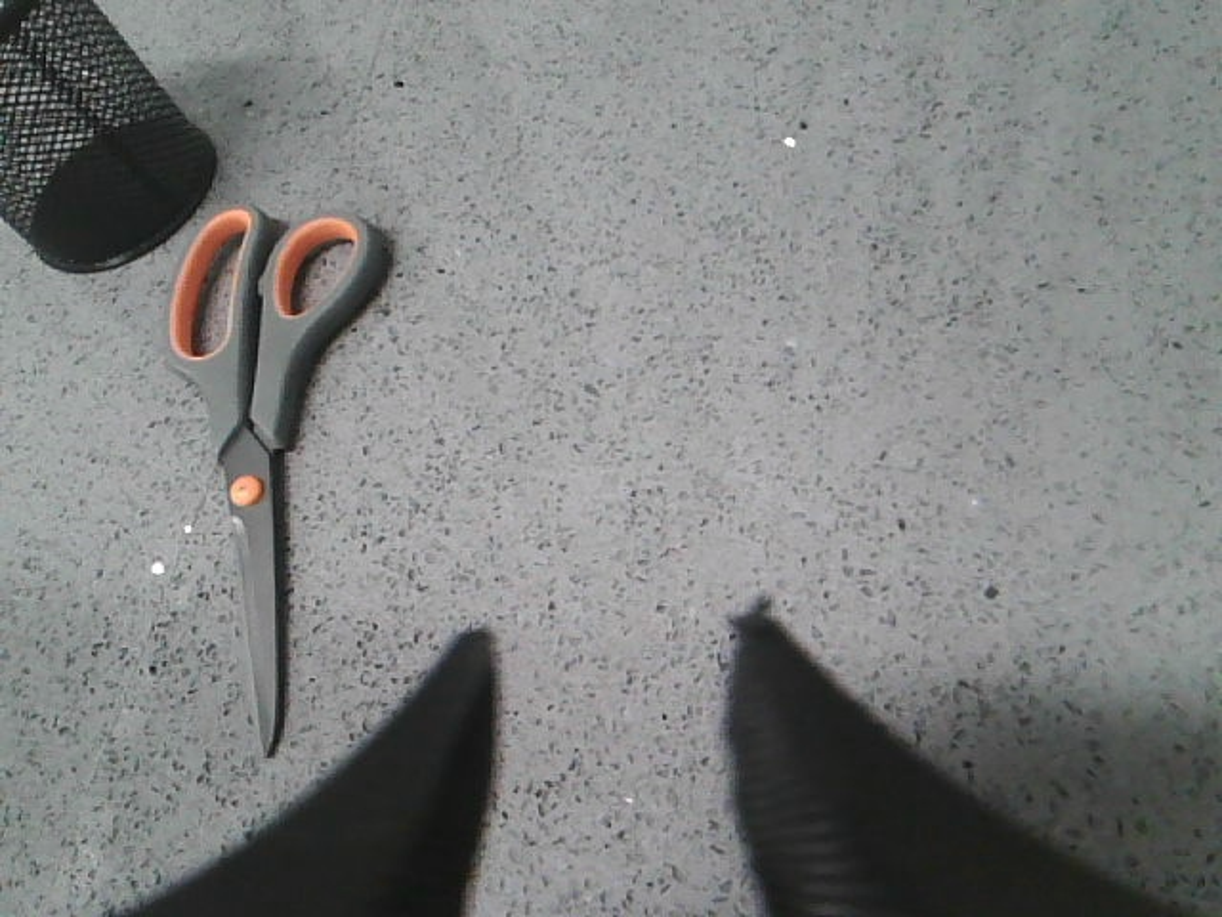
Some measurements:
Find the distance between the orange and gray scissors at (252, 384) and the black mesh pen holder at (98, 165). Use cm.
About 11.8 centimeters
